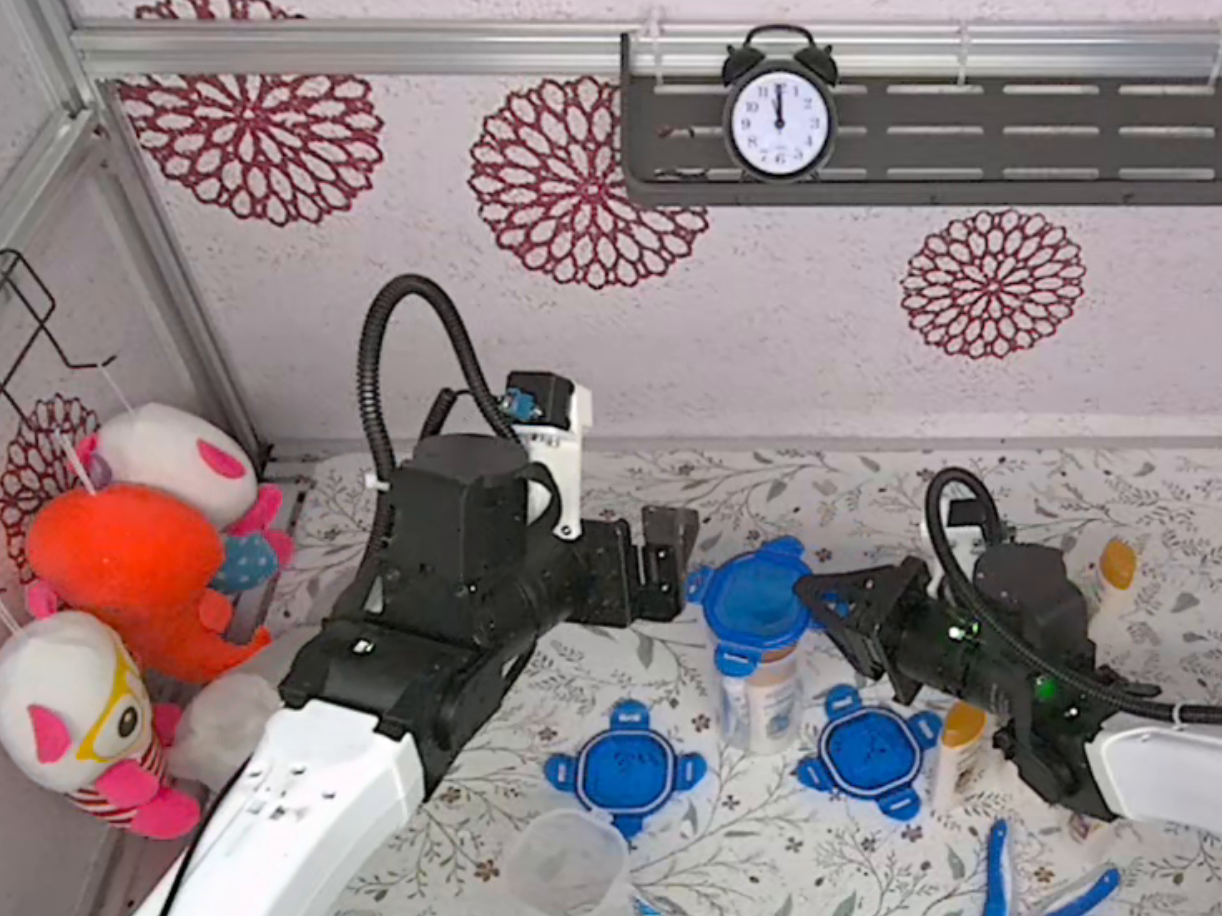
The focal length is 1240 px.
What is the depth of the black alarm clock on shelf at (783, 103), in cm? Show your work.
Real span: about 12.1 cm
Endpoints: (783, 24), (783, 182)
Span in pixels = 182 - 24 = 158 px
Depth = focal length * real span / span in pixels = 1240 * 12.1 / 158 = 95.0 cm
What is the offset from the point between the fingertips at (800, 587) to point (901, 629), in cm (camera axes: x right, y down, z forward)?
6.6, 2.6, -7.9
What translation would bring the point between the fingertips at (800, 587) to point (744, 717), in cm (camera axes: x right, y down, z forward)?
-4.3, 10.3, 6.9
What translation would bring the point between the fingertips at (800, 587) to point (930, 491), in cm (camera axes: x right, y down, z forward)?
8.1, -6.4, -11.3
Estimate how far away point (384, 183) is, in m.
1.05
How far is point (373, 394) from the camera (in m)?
0.57
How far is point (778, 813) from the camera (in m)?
0.98
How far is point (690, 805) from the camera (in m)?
0.99
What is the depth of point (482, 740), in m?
1.03
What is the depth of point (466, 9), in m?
0.94
